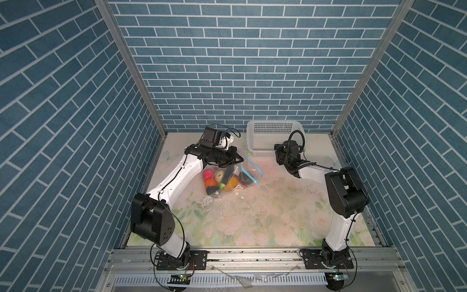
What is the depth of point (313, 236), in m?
0.82
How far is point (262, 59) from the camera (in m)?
0.89
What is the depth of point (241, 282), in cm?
70.6
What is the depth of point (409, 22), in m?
0.72
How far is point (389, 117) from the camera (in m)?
0.81
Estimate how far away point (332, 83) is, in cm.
98.6
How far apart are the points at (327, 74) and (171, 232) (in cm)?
101.2
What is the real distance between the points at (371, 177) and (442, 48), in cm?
58.6
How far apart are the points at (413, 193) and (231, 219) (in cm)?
75.6
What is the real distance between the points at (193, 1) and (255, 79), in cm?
42.6
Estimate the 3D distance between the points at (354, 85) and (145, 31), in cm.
109.3
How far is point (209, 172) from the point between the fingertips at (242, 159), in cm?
24.7
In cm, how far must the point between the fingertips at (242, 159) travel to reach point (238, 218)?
29.5
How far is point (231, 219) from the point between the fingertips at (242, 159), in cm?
30.1
